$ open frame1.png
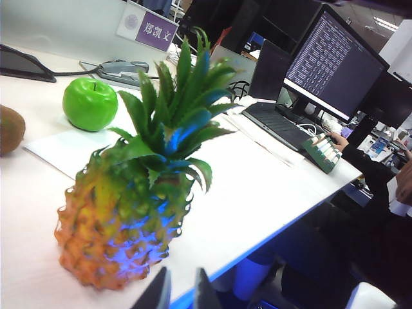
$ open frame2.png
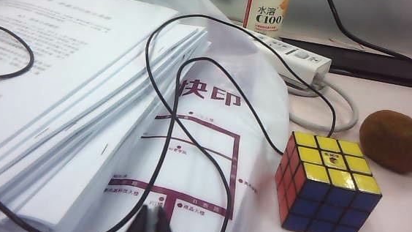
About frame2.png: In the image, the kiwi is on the right.
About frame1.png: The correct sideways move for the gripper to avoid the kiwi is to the right.
